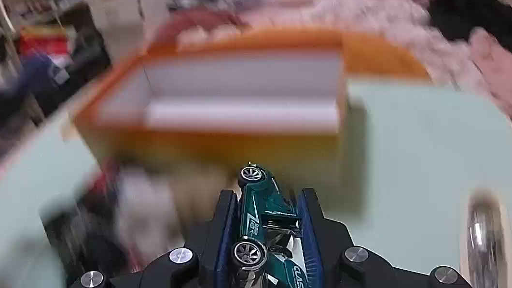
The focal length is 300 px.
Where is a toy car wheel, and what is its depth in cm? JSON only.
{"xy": [249, 254], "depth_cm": 8.6}
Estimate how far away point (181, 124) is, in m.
0.19
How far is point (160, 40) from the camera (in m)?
1.05
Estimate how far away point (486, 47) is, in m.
0.63
